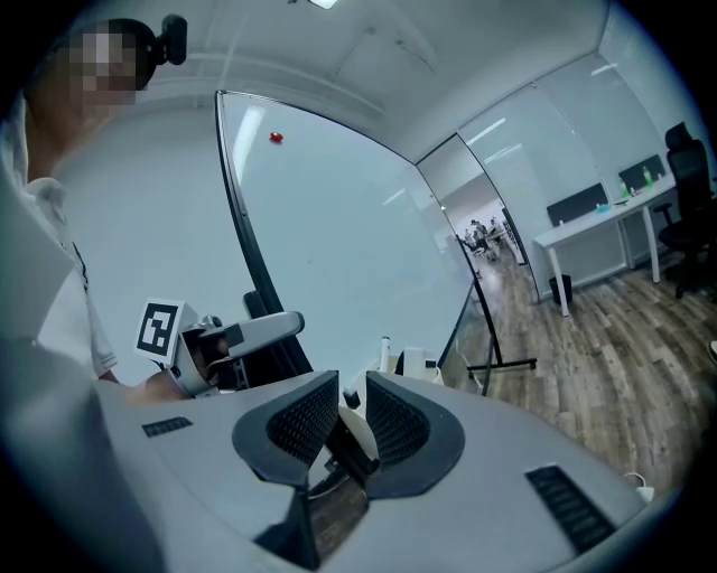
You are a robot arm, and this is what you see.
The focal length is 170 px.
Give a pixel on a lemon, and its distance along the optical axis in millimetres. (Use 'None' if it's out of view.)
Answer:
None
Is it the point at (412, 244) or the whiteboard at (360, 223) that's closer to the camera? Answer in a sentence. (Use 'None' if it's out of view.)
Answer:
It looks like the whiteboard at (360, 223) is nearer.
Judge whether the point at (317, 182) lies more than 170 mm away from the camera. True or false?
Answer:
true
